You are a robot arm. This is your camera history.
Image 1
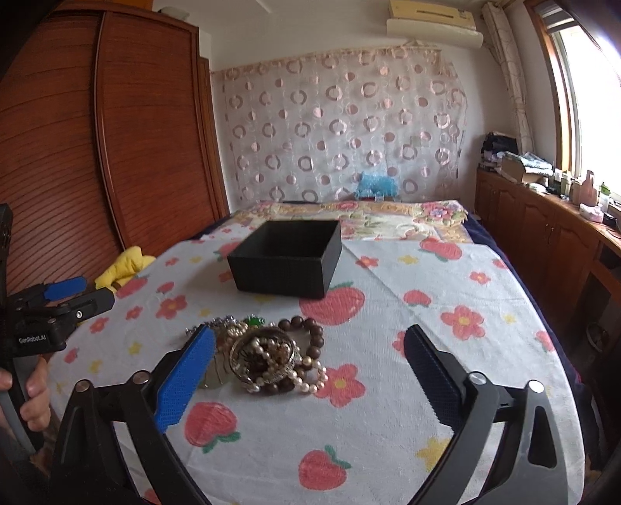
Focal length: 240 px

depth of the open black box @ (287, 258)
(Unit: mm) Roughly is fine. 273
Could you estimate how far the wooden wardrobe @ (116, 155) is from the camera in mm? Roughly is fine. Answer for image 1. 665
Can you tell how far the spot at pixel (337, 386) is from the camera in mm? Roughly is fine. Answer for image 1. 184
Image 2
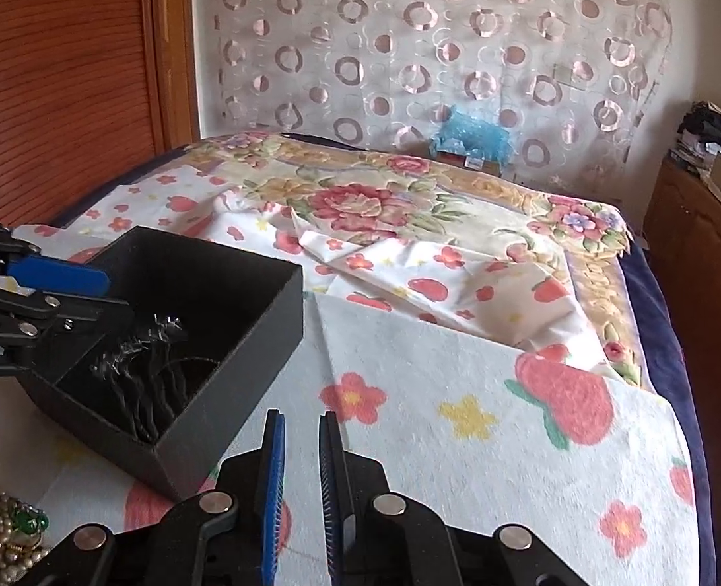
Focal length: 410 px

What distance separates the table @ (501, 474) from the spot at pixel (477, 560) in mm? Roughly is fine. 138
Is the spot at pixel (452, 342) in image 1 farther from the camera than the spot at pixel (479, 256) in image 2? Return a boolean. false
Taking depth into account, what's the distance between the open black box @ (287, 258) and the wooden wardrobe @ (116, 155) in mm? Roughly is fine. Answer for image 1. 960
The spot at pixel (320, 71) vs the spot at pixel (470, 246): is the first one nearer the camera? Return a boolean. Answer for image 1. false
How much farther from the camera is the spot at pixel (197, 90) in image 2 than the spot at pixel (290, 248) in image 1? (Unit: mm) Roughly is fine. 1593
